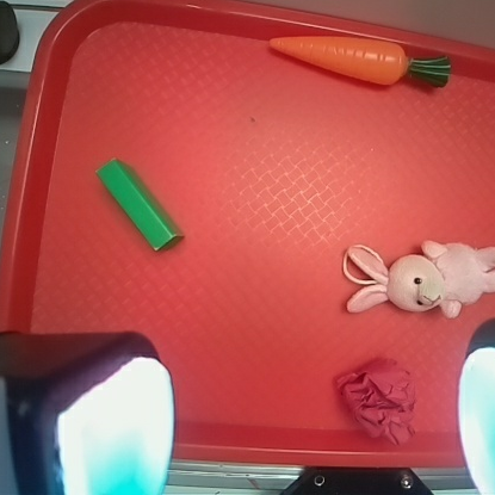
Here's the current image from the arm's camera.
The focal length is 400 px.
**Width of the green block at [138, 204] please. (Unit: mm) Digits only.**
20

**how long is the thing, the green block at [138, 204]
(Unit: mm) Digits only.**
64

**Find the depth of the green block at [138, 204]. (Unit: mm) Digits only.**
240

